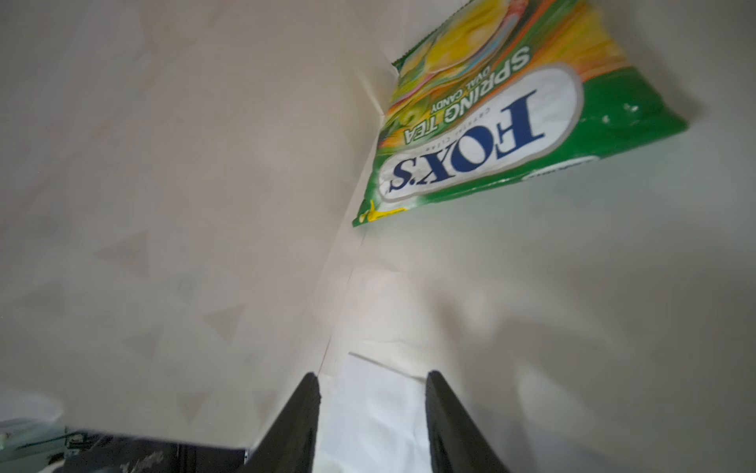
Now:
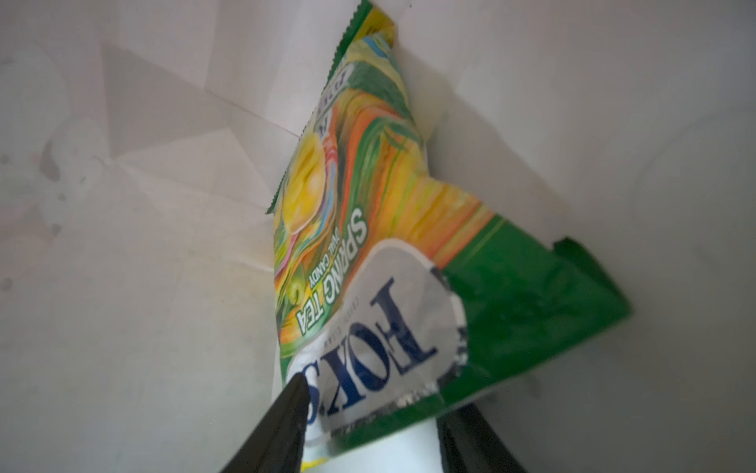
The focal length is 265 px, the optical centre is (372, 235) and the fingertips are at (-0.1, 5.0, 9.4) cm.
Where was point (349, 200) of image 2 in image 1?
[519, 42]
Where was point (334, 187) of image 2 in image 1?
[504, 35]
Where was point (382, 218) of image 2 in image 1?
[550, 50]
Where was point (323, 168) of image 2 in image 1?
[499, 21]
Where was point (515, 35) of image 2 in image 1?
out of view
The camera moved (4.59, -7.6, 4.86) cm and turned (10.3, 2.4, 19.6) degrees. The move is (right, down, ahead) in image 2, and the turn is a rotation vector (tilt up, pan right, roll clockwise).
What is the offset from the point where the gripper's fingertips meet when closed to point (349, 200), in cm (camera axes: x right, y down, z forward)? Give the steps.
Match in image 1: (519, 42)
Lens distortion: small, but non-square pixels can throw off triangulation
Depth by eye ≈ 9.9 cm
Right of the camera = (x − centre x) × depth ÷ focal length = (349 − 372) × 9.9 ÷ 265 = -0.9 cm
Down from the camera = (y − centre y) × depth ÷ focal length = (200 − 235) × 9.9 ÷ 265 = -1.3 cm
Offset = (right, down, depth) − fingertips = (-0.9, -1.3, 9.9) − (-0.1, 5.0, 9.4) = (-0.8, -6.3, 0.5) cm
Between the fingers? no
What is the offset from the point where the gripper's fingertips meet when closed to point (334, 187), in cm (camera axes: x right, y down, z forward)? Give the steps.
Match in image 1: (504, 35)
Lens distortion: small, but non-square pixels can throw off triangulation
Depth by eye ≈ 11.0 cm
Right of the camera ≈ -1.6 cm
Down from the camera ≈ -1.8 cm
Offset = (right, down, depth) − fingertips = (-1.6, -1.8, 11.0) − (-0.1, 5.0, 9.4) = (-1.5, -6.8, 1.6) cm
Between the fingers? no
